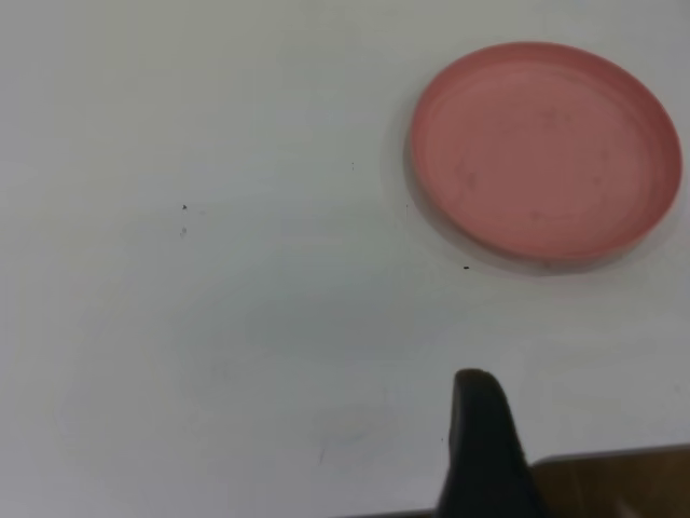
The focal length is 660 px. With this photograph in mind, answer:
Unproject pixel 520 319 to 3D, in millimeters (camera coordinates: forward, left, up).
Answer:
(454, -115, -36)

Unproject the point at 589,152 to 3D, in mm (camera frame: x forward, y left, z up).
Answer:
(513, -182, 88)

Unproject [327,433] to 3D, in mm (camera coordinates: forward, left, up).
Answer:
(420, 16, -106)

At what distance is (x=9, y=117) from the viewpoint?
528 mm

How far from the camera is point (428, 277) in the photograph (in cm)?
46.8

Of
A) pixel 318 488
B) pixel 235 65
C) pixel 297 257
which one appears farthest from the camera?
pixel 235 65

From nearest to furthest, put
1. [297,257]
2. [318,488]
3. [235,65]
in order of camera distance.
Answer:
[318,488], [297,257], [235,65]

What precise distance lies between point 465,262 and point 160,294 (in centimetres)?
21.6

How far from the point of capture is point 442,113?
530 millimetres

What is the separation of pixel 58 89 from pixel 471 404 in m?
0.531

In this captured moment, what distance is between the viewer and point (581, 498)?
40.7 cm

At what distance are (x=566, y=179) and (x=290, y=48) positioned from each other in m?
0.253

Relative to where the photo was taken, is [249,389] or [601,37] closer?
[249,389]

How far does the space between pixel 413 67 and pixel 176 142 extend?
204 mm

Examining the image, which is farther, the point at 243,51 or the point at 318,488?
the point at 243,51

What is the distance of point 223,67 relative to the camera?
1.813ft

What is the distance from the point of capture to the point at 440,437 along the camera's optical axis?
1.374 feet

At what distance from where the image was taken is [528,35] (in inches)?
22.46

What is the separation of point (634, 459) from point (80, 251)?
1.305 feet

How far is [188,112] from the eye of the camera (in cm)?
53.2

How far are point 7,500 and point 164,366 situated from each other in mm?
118

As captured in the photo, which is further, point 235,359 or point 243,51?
point 243,51

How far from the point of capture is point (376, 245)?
1.572 ft
